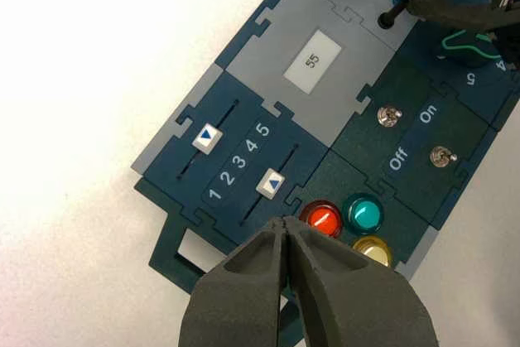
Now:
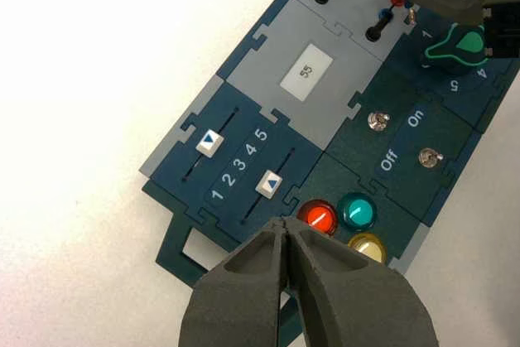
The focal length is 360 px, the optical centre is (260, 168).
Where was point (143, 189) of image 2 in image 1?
[136, 187]
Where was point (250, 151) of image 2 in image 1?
[251, 147]
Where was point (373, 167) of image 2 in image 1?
[382, 166]
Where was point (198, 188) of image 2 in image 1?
[194, 187]
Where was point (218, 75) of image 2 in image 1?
[216, 64]
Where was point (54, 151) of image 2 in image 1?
[42, 140]
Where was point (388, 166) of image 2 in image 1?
[397, 166]
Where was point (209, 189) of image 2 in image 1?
[206, 188]
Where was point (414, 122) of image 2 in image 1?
[426, 118]
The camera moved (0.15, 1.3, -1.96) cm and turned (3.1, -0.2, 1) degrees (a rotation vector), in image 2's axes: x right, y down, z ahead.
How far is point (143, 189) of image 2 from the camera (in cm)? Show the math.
In image 1: (136, 187)
Lens distortion: small
Corrected for the turn = (136, 187) rotated by (-3.1, 0.2, -1) degrees = (137, 209)
Parallax in y = 209 - 189 = 20 px
Pixels from centre = 209 - 168 = 41 px
Depth = (focal length * move down - pixels from centre * move ahead) / parallax = (360 * 1.3 - 41 * (-1.96)) / 20 = (468 - (-80.36)) / 20 = 548.36 / 20 = 27.4 cm
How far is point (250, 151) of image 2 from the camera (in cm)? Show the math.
In image 1: (251, 147)
Lens distortion: small
Corrected for the turn = (251, 147) rotated by (-3.1, 0.2, -1) degrees = (252, 167)
Parallax in y = 167 - 151 = 16 px
Pixels from centre = 167 - 168 = -1 px
Depth = (focal length * move down - pixels from centre * move ahead) / parallax = (360 * 1.3 - (-1) * (-1.96)) / 16 = (468 - 1.96) / 16 = 466.04 / 16 = 29.1 cm
